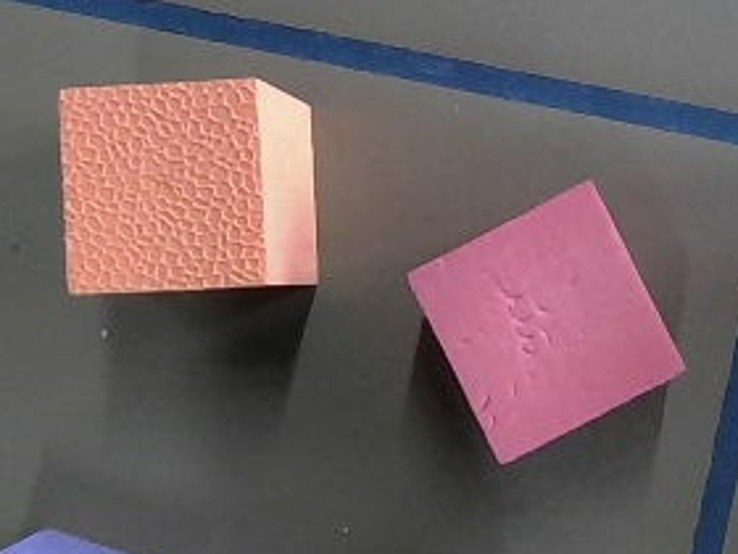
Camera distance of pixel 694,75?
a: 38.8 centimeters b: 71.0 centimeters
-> a
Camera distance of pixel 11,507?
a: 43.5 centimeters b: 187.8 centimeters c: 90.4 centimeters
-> a
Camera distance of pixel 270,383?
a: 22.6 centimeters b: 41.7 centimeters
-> b
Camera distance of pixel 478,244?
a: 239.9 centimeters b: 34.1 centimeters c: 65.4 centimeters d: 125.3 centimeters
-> b
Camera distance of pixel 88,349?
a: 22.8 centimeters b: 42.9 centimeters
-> b
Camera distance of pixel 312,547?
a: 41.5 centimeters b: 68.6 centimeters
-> a
